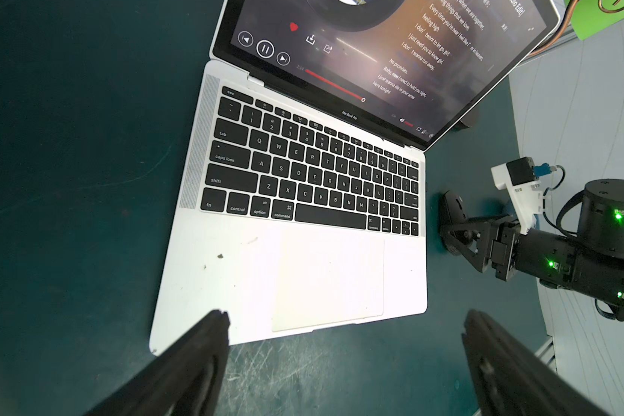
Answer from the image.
tool tip to the laptop (meters) = 0.223
